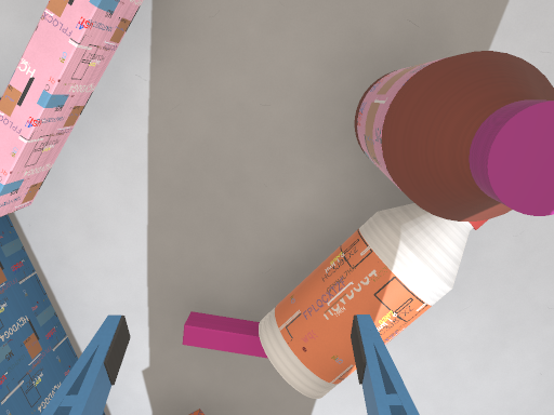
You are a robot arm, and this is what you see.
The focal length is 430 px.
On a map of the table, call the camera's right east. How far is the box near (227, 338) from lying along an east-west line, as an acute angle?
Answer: about 8°
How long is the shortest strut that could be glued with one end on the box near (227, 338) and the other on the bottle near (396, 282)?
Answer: about 0.007 meters
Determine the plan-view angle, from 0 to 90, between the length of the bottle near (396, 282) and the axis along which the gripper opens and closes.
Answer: about 47°
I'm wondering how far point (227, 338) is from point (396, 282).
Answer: about 0.123 meters
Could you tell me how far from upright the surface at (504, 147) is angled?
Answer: about 90°
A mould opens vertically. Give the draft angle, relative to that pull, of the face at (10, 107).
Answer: about 90°
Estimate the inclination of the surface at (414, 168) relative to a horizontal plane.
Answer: about 60°
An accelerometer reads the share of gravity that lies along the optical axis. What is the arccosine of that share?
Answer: about 15°
